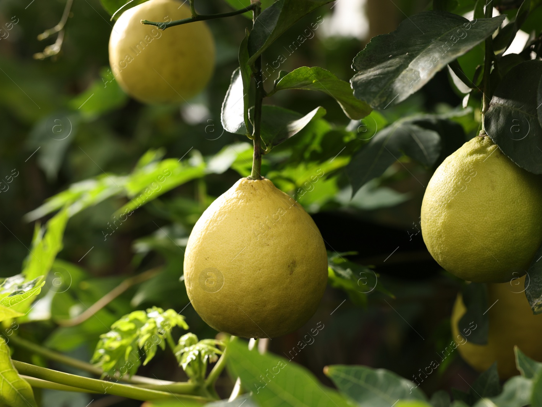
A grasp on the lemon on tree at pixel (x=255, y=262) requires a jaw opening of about 4 inches.
